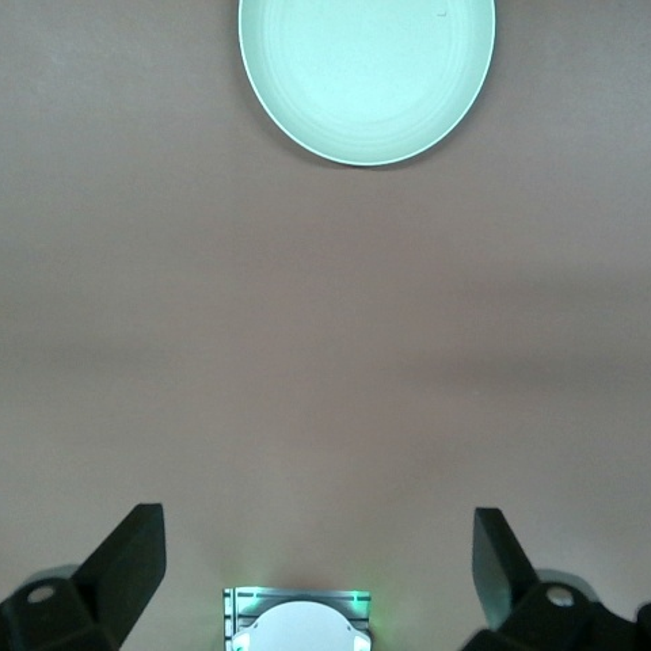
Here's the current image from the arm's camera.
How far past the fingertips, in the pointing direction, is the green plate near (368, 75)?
35.6cm.
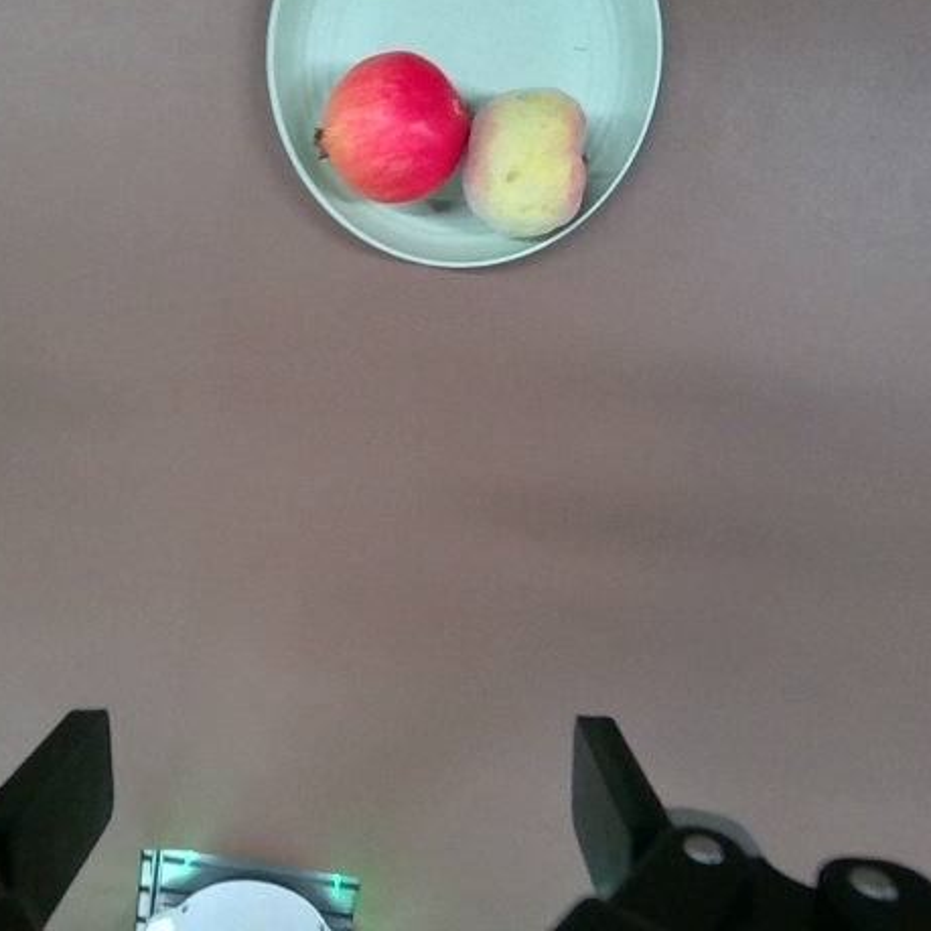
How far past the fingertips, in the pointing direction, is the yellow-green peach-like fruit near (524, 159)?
28.0cm.
